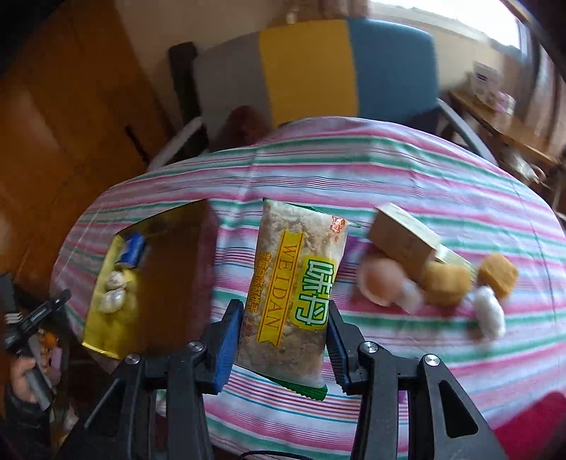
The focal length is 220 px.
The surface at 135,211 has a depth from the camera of 50.1cm.
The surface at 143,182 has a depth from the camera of 58.6cm.
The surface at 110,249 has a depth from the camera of 36.7cm.
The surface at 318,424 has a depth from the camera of 17.6cm.
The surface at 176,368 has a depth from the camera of 6.3cm.
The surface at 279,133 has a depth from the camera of 49.6cm.
